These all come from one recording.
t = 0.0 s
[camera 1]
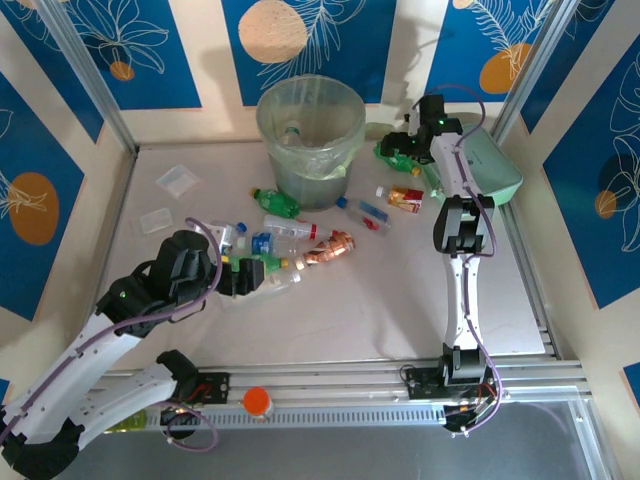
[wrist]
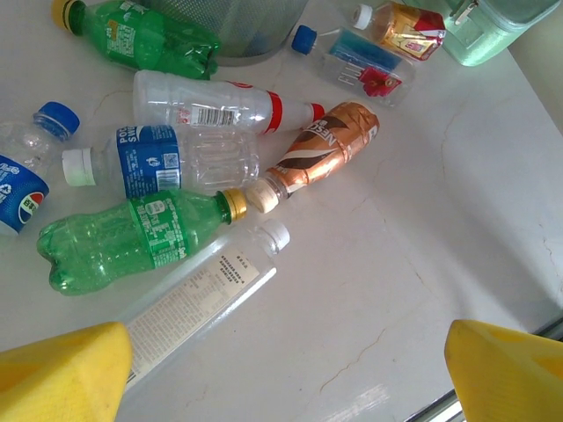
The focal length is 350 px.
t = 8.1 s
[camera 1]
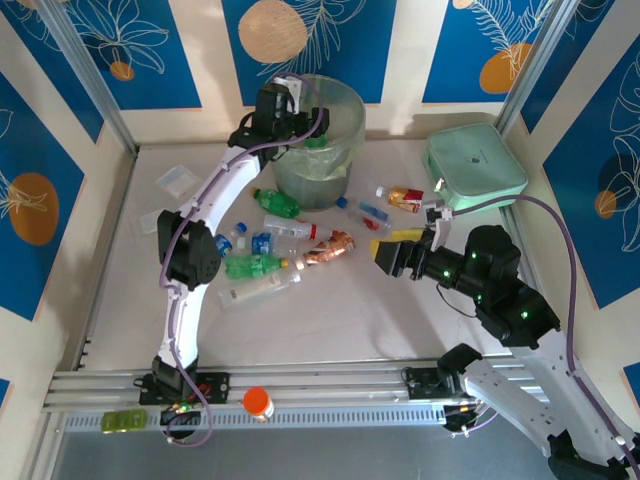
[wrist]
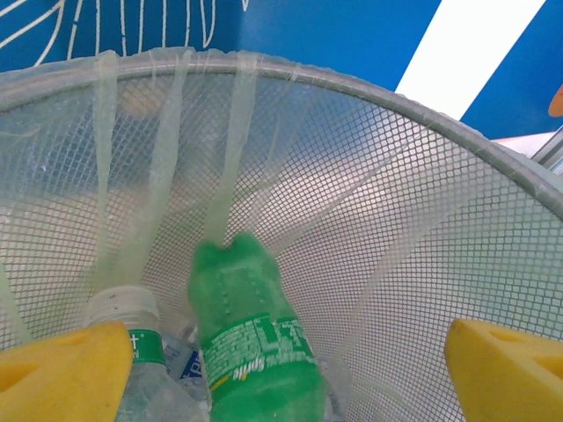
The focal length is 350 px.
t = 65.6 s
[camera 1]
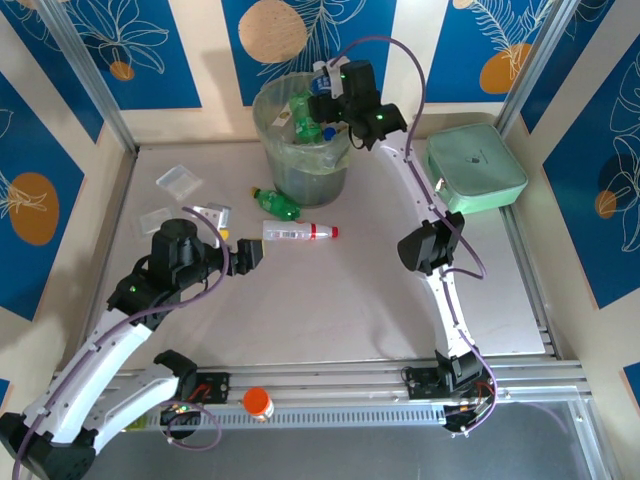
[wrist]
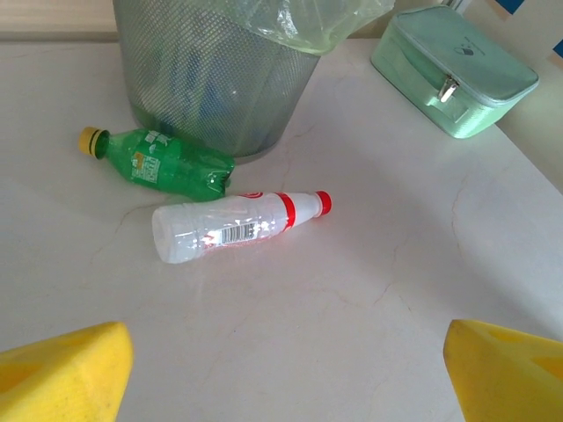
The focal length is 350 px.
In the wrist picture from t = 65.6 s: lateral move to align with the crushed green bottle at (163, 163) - left by 0.125 metres
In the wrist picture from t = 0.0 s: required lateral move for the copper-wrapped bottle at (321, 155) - right
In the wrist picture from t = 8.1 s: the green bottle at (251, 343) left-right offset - left by 0.017 metres
